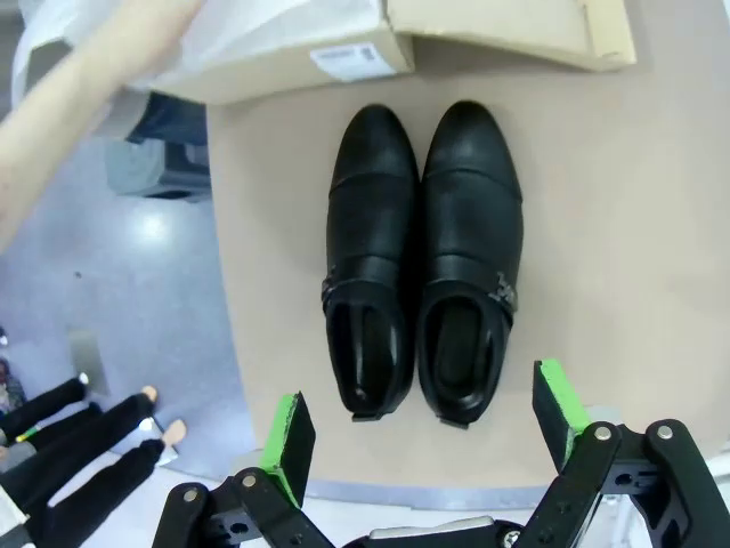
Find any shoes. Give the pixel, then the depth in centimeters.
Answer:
(x=424, y=257), 32.6 centimeters
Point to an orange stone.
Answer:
I can't spot any orange stone.
